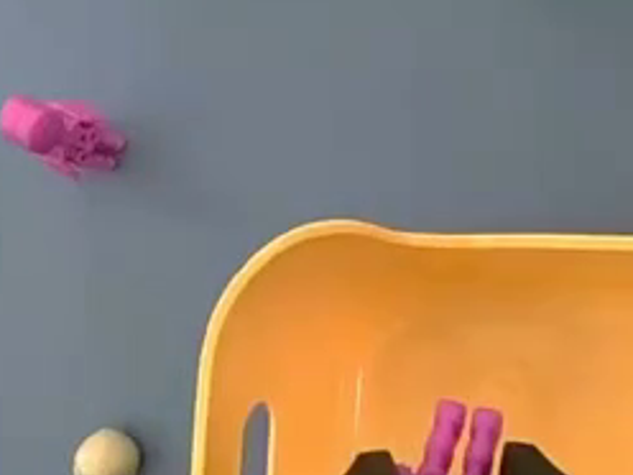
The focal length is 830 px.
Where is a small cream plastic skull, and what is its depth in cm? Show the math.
Pixel: (105, 455)
Endpoints: (75, 469), (139, 469)
Size in the image = 139 - 75 = 64 px
Real size ≈ 1.6 cm
Distance = focal length * real size / size in the image = 830 * 1.6 / 64 = 20.8 cm
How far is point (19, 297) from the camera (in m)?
0.229
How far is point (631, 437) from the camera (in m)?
0.177
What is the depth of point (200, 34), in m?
0.207
